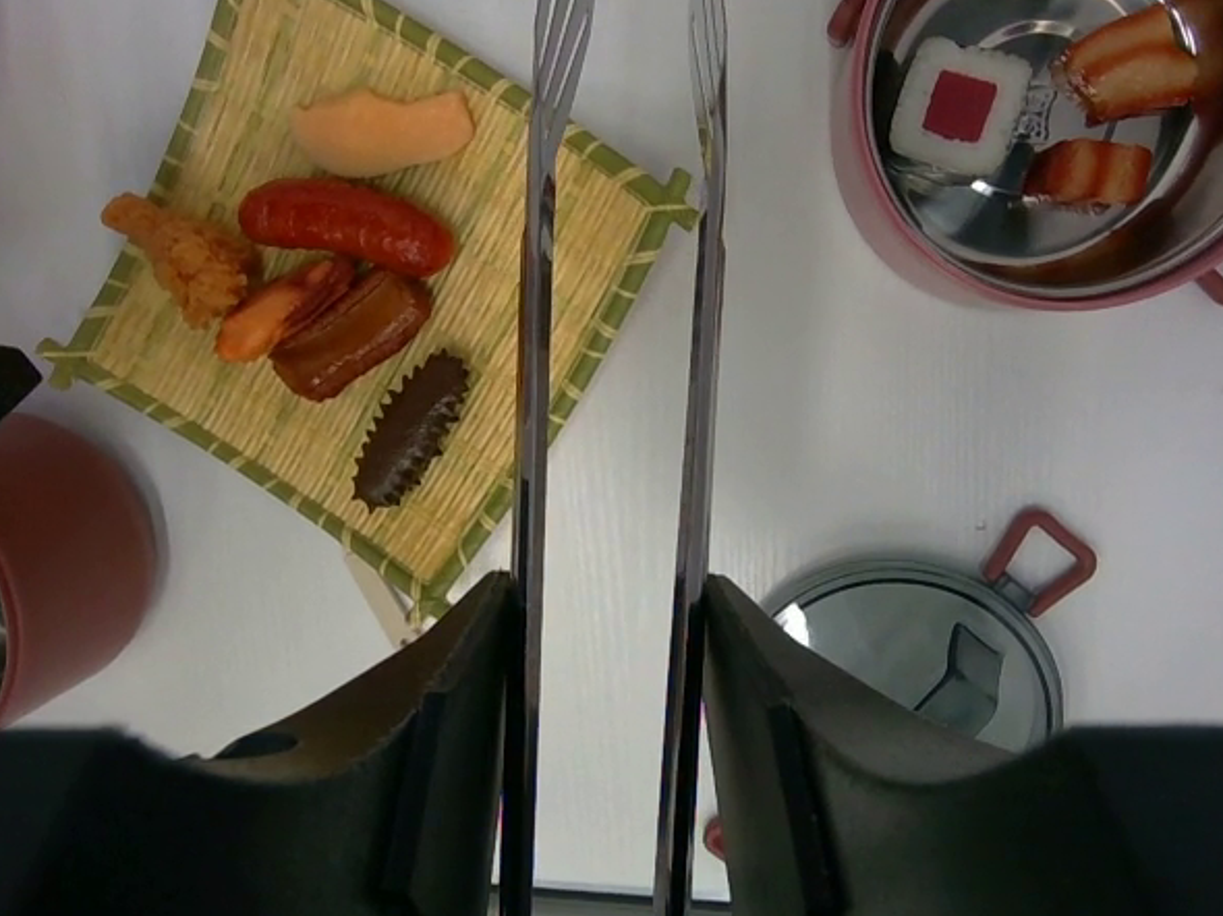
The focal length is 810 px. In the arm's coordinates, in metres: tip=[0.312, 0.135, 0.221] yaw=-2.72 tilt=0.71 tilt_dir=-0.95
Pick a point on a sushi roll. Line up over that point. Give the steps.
Sushi roll: at (964, 94)
Spot straight below the gripper: (694, 448)
Gap right in the picture ≈ 0.097 m
Gap up in the picture ≈ 0.130 m
Picture right, in the arm's axes = (cos(yaw), sin(yaw)) = (cos(-2.72), sin(-2.72)) = (-0.912, -0.409)
Picture up, in the arm's axes = (-sin(yaw), cos(yaw)) = (0.409, -0.912)
Move = gap right × picture right + gap up × picture up = 0.097 × (-0.912, -0.409) + 0.130 × (0.409, -0.912) = (-0.035, -0.158) m
Target = tip + move = (0.312, 0.135) + (-0.035, -0.158) = (0.277, -0.023) m
Length of the move = √((-0.035)² + (-0.158)²) = 0.162 m
Lined up already (within 0.02 m)? 0.162 ≥ 0.02, so no
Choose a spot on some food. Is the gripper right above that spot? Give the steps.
Food: at (361, 135)
Spot straight below the gripper: (694, 448)
Gap right in the picture ≈ -0.134 m
Gap up in the picture ≈ 0.129 m
Picture right, in the arm's axes = (cos(yaw), sin(yaw)) = (cos(-2.72), sin(-2.72)) = (-0.912, -0.409)
Picture up, in the arm's axes = (-sin(yaw), cos(yaw)) = (0.409, -0.912)
Move = gap right × picture right + gap up × picture up = -0.134 × (-0.912, -0.409) + 0.129 × (0.409, -0.912) = (0.175, -0.063) m
Target = tip + move = (0.312, 0.135) + (0.175, -0.063) = (0.487, 0.072) m
Length of the move = √(0.175² + (-0.063)²) = 0.186 m
Lined up (within 0.02 m)? 0.186 ≥ 0.02, so no
